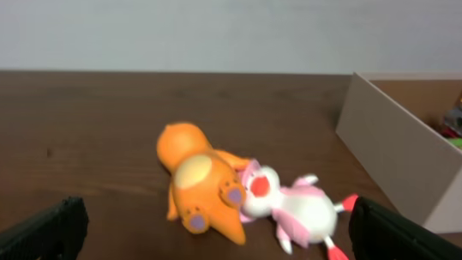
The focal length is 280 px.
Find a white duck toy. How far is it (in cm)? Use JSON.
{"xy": [302, 208], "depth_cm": 25.7}
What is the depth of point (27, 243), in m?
0.068
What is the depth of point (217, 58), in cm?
60.4
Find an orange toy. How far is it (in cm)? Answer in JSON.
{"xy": [207, 196], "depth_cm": 24.5}
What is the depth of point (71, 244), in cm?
8.8
